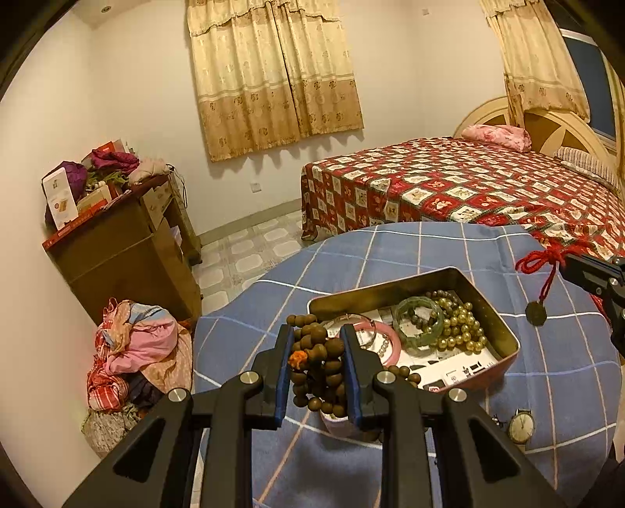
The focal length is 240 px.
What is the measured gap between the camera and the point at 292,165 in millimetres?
2143

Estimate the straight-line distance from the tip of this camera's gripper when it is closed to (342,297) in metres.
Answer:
0.16

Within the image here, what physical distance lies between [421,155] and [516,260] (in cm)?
104.0

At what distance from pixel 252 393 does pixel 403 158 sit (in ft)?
4.16

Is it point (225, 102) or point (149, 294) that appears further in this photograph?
point (225, 102)

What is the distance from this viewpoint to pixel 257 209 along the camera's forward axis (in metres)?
2.22

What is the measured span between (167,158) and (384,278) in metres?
2.08

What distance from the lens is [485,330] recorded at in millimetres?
224

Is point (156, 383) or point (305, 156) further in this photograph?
point (305, 156)

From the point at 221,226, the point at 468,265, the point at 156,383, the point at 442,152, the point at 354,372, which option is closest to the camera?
the point at 354,372

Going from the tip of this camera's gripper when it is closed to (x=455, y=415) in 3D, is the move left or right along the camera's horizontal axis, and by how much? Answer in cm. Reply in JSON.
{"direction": "right", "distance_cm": 4.0}

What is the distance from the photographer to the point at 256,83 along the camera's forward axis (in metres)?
1.55

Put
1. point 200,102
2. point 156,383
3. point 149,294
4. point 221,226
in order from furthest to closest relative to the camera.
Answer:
point 221,226 > point 200,102 > point 149,294 > point 156,383

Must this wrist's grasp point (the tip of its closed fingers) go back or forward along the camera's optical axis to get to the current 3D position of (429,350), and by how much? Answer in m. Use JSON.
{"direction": "forward", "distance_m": 0.108}

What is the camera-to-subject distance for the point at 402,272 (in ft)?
1.18

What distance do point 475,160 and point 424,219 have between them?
776 millimetres

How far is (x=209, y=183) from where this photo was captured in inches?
74.67

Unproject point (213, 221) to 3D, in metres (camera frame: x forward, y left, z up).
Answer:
(2.090, 0.951, 0.449)

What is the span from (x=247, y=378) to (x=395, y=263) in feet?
1.14

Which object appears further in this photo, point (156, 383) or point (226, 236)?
point (226, 236)

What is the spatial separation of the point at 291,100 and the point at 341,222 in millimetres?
1423

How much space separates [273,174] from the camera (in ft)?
6.94

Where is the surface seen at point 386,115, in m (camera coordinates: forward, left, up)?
(2.174, -0.792, 1.694)

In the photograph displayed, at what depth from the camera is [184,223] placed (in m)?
1.67

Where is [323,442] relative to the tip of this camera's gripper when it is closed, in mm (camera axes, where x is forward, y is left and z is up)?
(49, -8, -124)

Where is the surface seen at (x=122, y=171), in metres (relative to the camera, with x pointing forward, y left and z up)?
(0.959, 1.099, 0.557)

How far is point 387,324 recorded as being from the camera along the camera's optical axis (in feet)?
0.93
